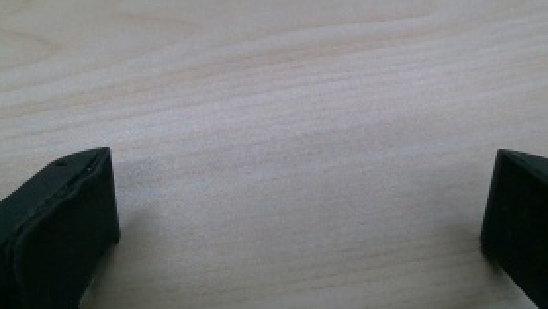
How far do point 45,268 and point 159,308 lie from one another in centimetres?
3.6

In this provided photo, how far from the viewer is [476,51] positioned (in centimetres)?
12.8

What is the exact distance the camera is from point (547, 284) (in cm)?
7.2

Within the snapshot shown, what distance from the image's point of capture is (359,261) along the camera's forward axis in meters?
0.10

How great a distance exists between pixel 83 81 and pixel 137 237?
0.05 m

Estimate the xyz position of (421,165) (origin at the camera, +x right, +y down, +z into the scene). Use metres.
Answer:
(0.038, 0.003, 0.111)

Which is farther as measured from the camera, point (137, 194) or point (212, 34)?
point (212, 34)

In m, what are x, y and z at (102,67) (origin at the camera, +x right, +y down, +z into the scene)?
(-0.051, -0.026, 0.125)

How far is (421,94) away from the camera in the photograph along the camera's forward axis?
0.396ft

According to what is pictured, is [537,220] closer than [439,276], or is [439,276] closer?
[537,220]

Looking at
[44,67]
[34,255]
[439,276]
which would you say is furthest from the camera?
[44,67]

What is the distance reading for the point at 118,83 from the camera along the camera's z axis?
0.402 feet

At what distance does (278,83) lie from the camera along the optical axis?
0.12m

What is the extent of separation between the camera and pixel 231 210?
4.16 inches

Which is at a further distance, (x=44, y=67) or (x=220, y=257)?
(x=44, y=67)

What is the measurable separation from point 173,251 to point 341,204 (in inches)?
1.68

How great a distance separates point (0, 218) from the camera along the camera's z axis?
0.206 feet

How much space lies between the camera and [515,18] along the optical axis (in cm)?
13.4

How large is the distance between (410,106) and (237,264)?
64 millimetres

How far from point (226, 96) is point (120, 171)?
3.5cm

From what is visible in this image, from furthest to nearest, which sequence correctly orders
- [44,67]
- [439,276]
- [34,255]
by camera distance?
[44,67] → [439,276] → [34,255]

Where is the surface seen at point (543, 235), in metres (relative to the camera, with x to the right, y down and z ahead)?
(0.045, 0.014, 0.072)

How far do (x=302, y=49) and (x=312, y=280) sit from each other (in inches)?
2.65
